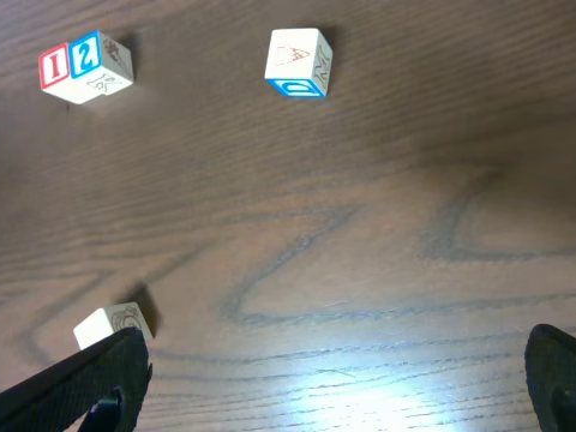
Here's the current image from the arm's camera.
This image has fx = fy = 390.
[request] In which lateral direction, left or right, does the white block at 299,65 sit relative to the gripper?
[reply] Left.
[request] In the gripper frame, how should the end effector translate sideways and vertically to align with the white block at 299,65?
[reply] 1.9cm left; 5.6cm up.
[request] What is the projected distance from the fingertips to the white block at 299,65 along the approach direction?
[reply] 16.7cm.
